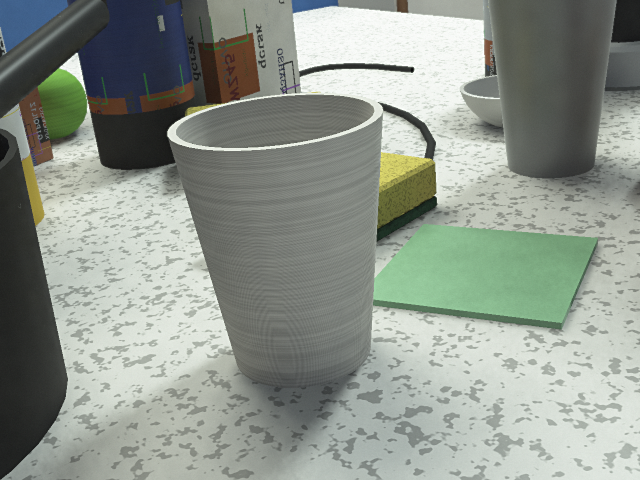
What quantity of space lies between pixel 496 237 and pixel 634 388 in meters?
0.136

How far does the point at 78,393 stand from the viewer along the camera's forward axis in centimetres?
32.1

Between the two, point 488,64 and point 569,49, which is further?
point 488,64

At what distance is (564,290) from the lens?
35.4 centimetres

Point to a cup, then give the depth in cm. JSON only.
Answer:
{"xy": [288, 228], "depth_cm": 27.7}

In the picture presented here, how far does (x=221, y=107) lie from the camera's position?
1.064 ft

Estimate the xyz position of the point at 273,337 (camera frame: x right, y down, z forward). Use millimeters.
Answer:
(-17, 35, 300)

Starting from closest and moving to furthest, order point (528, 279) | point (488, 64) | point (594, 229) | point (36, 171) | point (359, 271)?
point (359, 271) < point (528, 279) < point (594, 229) < point (36, 171) < point (488, 64)

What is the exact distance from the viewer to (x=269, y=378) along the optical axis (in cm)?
31.1

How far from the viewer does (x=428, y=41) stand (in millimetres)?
951

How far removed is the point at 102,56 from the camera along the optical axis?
565 millimetres

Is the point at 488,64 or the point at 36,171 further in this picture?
the point at 488,64

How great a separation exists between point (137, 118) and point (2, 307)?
1.071 feet

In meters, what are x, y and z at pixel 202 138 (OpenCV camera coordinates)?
(-0.044, -0.038, 0.318)

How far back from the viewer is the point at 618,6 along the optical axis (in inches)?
25.70

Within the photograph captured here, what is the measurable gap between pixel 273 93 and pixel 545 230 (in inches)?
12.19

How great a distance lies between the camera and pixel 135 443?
287mm

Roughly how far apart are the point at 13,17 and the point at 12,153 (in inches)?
34.73
